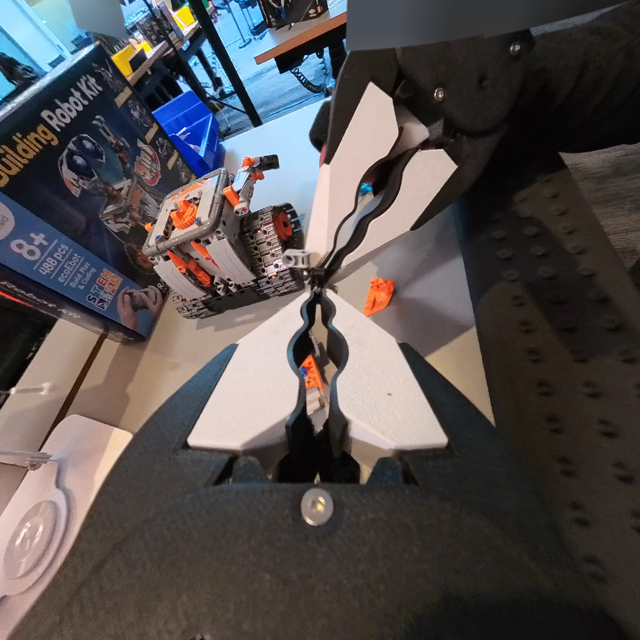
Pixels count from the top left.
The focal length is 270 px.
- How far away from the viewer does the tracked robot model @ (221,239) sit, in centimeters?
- 24.6cm
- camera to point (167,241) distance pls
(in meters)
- 0.247m
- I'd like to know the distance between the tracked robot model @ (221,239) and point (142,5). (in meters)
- 3.335m
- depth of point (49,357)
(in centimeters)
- 45.1cm
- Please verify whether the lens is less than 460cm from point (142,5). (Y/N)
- Y
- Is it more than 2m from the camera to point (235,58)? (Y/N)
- Y
